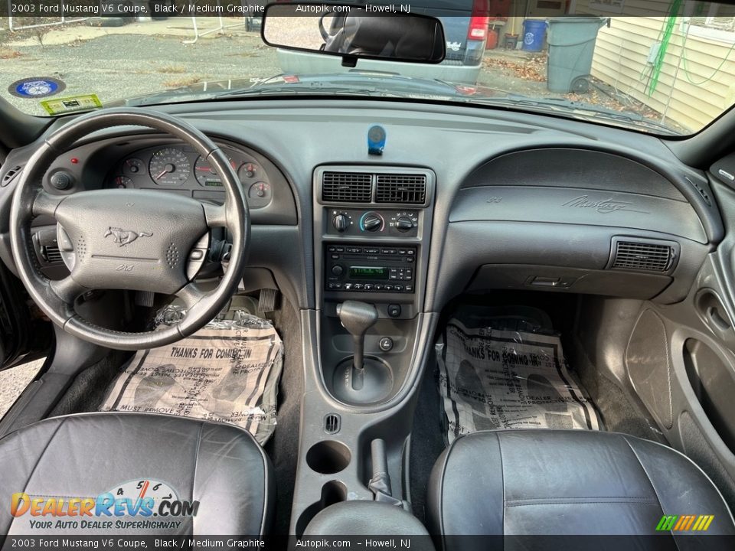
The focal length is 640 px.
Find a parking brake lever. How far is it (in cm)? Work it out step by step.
Location: (381, 474)
Edge pixels: (374, 439), (387, 503)
Size in pixels = √((387 − 374)² + (503 − 439)²) = 65 px
True size ≈ 11.7 cm
Depth = focal length × true size / size in pixels = 640 × 11.7 / 65 = 115.2 cm
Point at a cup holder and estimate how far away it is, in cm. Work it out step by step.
Location: (325, 502)
Edge pixels: (295, 531), (345, 448)
Size in pixels = √((345 − 295)² + (531 − 448)²) = 97 px
True size ≈ 17.2 cm
Depth = focal length × true size / size in pixels = 640 × 17.2 / 97 = 113.5 cm
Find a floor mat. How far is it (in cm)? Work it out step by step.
Location: (208, 373)
Edge pixels: (112, 386), (282, 366)
Size in pixels = √((282 − 112)² + (386 − 366)²) = 171 px
True size ≈ 41.6 cm
Depth = focal length × true size / size in pixels = 640 × 41.6 / 171 = 155.7 cm
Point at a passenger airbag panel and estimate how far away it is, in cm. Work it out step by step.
Location: (578, 208)
Edge pixels: (456, 199), (697, 217)
Size in pixels = √((697 − 456)² + (217 − 199)²) = 242 px
True size ≈ 50.4 cm
Depth = focal length × true size / size in pixels = 640 × 50.4 / 242 = 133.3 cm
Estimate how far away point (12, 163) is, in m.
1.297
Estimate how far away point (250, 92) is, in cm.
142.6
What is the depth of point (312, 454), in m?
1.214
